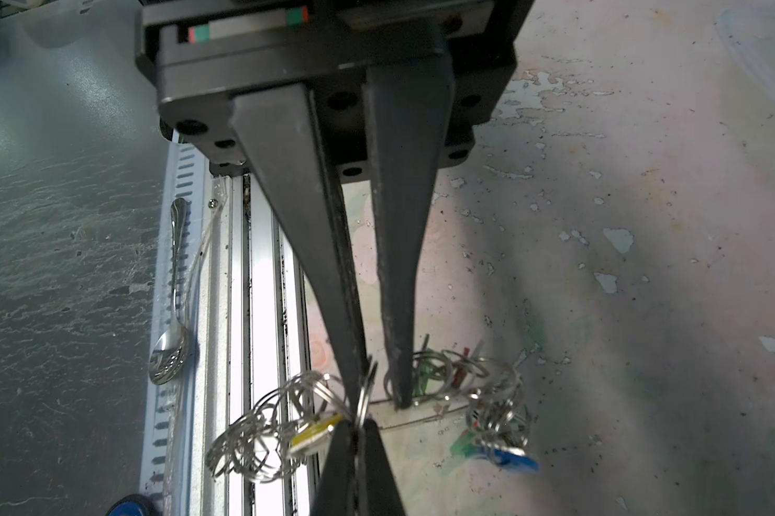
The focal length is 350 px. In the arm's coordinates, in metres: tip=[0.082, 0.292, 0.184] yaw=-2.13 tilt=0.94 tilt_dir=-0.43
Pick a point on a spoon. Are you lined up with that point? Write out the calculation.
Spoon: pixel (169, 359)
Where the gripper would land if it went straight down: (392, 428)
Offset right in the picture ≈ -0.171 m
Offset up in the picture ≈ 0.047 m
Picture right, in the arm's axes = (cos(yaw), sin(yaw)) = (cos(-2.13), sin(-2.13)) = (-0.531, -0.848)
Picture up, in the arm's axes = (-sin(yaw), cos(yaw)) = (0.848, -0.531)
Move = offset right × picture right + offset up × picture up = -0.171 × (-0.531, -0.848) + 0.047 × (0.848, -0.531) = (0.131, 0.120) m
Target = tip + move = (0.082, 0.292) + (0.131, 0.120) = (0.213, 0.412) m
Distance to move = √(0.131² + 0.120²) = 0.178 m
Lined up (within 0.02 m)? 0.178 ≥ 0.02, so no
